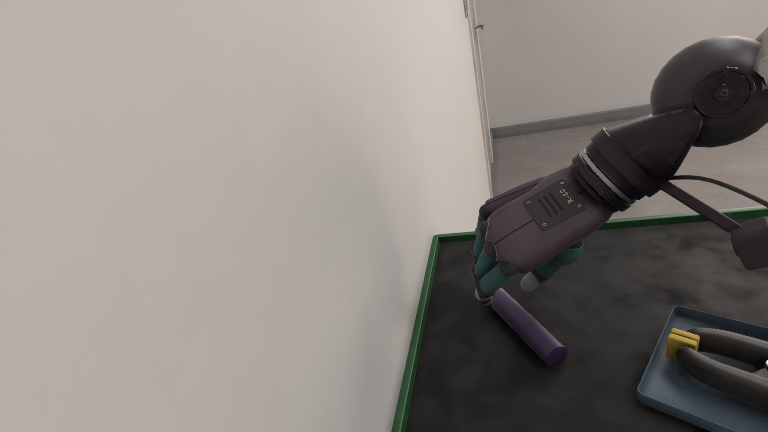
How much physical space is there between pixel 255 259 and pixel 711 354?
0.392 meters

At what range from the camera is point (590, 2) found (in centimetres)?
322.4

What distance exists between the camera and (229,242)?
184 mm

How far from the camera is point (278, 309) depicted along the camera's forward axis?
0.216 meters

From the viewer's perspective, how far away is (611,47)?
131.33 inches

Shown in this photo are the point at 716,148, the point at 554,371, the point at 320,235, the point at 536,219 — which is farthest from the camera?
the point at 716,148

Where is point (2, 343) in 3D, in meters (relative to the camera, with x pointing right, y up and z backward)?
(-0.090, -0.030, -0.100)

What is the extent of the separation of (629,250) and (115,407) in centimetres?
54.2

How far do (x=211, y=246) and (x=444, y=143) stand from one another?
73.9cm

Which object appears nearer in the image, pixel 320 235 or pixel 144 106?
pixel 144 106

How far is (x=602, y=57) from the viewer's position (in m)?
3.382

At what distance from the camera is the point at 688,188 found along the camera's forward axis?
7.864ft

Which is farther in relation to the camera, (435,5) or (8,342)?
(435,5)

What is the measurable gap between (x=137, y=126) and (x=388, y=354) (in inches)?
11.62

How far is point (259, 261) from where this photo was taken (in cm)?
20.4

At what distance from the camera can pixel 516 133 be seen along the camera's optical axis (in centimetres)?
379.6

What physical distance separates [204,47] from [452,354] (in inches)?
14.17

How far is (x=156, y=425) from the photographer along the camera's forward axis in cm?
13.9

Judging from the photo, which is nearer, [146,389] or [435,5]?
[146,389]

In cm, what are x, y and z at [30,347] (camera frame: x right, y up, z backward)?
(-8.8, -3.3, -10.6)

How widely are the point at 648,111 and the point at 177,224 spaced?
4110mm

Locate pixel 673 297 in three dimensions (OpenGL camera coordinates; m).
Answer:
(0.295, -0.083, -0.433)

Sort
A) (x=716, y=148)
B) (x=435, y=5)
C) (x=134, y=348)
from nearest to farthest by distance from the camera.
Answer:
(x=134, y=348), (x=435, y=5), (x=716, y=148)
